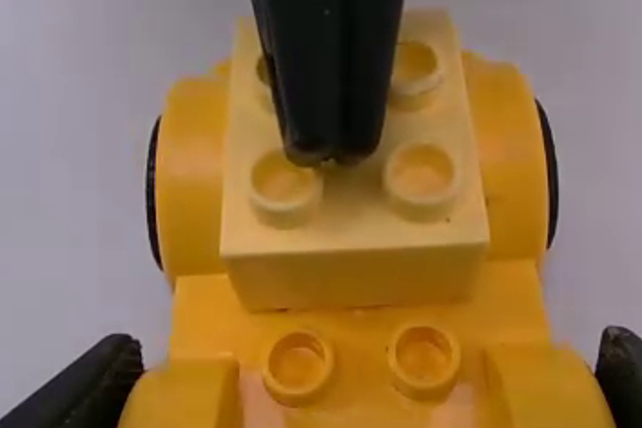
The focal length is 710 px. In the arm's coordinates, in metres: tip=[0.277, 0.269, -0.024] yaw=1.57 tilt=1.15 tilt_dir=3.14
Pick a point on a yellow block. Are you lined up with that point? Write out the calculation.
Yellow block: pixel (381, 231)
Where the gripper would land if it went straight down: (366, 372)
Error right in the picture ≈ 0.001 m
Error up in the picture ≈ 0.009 m
Picture right, in the arm's axes = (cos(yaw), sin(yaw)) = (cos(1.57), sin(1.57)) = (0.001, 1.000)
Picture up, in the arm's axes = (-sin(yaw), cos(yaw)) = (-1.000, 0.001)
Move = error right * picture right + error up * picture up = 0.001 * (0.001, 1.000) + 0.009 * (-1.000, 0.001) = (-0.009, 0.001) m
Target = tip + move = (0.277, 0.269) + (-0.009, 0.001) = (0.268, 0.270) m
Distance to move = sqrt((-0.009)^2 + 0.001^2) = 0.009 m
Lined up (within 0.02 m)? 0.009 < 0.02, so yes
